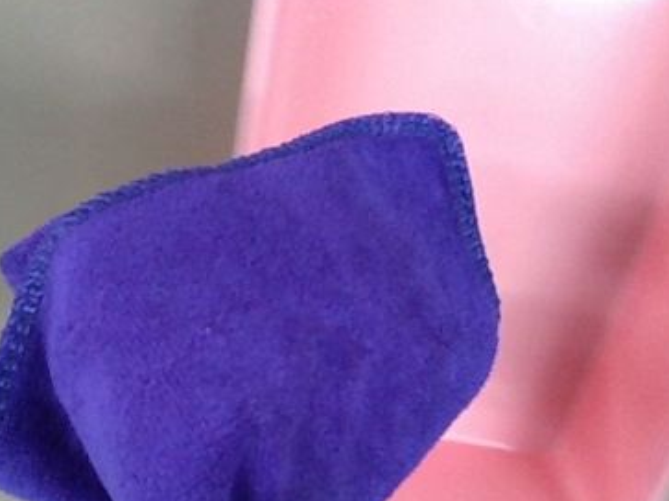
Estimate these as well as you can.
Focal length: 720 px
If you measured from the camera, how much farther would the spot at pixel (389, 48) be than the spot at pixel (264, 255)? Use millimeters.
~241 mm

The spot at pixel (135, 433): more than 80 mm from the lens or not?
yes

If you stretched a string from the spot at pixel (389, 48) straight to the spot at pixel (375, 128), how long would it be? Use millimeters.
~232 mm

